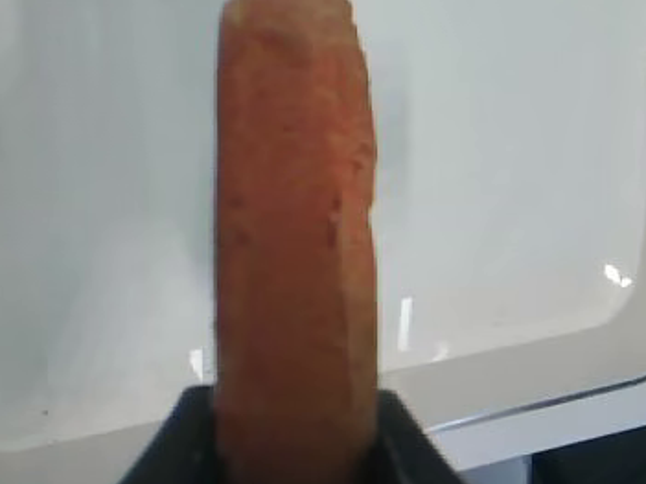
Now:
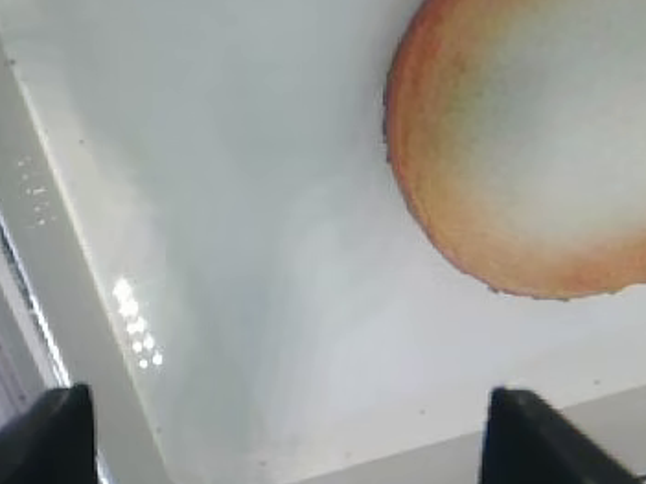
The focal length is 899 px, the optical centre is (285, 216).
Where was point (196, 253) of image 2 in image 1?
[17, 165]
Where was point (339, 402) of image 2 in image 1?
[134, 351]
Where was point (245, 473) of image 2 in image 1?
[28, 424]
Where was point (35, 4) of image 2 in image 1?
out of view
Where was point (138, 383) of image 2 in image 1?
out of view
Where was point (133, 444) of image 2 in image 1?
out of view
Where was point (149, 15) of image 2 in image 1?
out of view
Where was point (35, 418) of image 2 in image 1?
on the gripper
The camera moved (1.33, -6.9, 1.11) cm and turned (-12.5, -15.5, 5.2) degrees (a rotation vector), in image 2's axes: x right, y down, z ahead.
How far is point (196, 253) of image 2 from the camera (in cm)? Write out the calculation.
Match in image 1: (17, 165)
Lens distortion: small
With the camera's turn undone = (17, 165) rotated by (12.5, 15.5, -5.2) degrees = (251, -18)
Disparity in y = -18 − 253 = -271 px
Pixels from centre = -18 − 216 = -234 px
Depth = (focal length × move down − pixels from centre × move ahead) / disparity = (899 × (-6.9) − (-234) × 1.11) / (-271) = (-6203.1 − (-259.74)) / (-271) = -5943.36 / (-271) = 21.9 cm
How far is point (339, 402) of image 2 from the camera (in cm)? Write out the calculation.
Match in image 1: (134, 351)
Lens distortion: small
With the camera's turn undone = (134, 351) rotated by (12.5, 15.5, -5.2) degrees = (384, 154)
Disparity in y = 154 − 402 = -248 px
Pixels from centre = 154 − 216 = -62 px
Depth = (focal length × move down − pixels from centre × move ahead) / disparity = (899 × (-6.9) − (-62) × 1.11) / (-248) = (-6203.1 − (-68.82)) / (-248) = -6134.28 / (-248) = 24.7 cm
